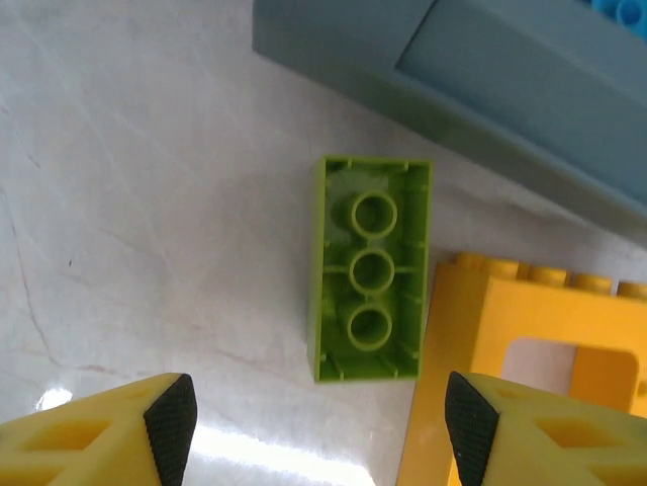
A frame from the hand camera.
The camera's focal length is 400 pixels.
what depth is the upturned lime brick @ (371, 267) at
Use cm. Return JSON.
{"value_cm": 11.7}
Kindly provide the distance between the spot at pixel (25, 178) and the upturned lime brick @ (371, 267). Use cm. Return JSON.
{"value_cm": 10.5}
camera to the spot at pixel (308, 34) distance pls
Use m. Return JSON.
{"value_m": 0.083}
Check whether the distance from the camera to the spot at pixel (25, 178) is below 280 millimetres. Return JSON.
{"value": true}
